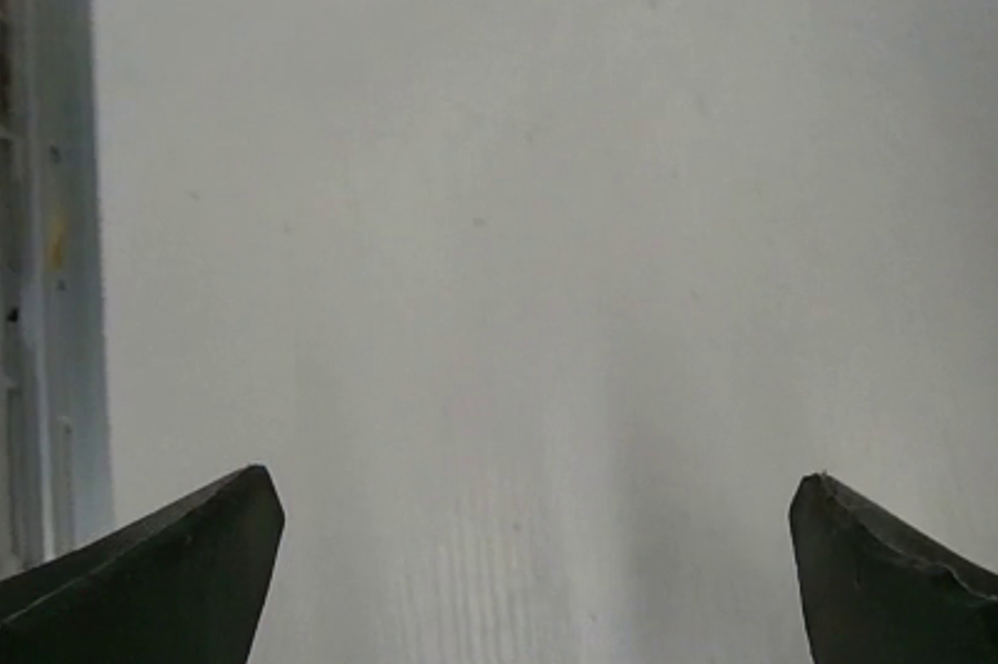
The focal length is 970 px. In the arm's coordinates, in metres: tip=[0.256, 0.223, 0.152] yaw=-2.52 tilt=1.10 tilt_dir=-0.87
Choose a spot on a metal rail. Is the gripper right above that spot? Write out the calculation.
Metal rail: at (30, 154)
Going straight down, the gripper lands at: (623, 543)
Offset right in the image ≈ -0.225 m
Offset up in the image ≈ 0.145 m
Image right, in the arm's axes = (cos(yaw), sin(yaw)) = (cos(-2.52), sin(-2.52)) = (-0.813, -0.582)
Image up, in the arm's axes = (-sin(yaw), cos(yaw)) = (0.582, -0.813)
Move = offset right × image right + offset up × image up = -0.225 × (-0.813, -0.582) + 0.145 × (0.582, -0.813) = (0.267, 0.013) m
Goal = tip + move = (0.256, 0.223) + (0.267, 0.013) = (0.523, 0.236) m
Distance to move = √(0.267² + 0.013²) = 0.267 m
Lined up (within 0.02 m)? 0.267 ≥ 0.02, so no
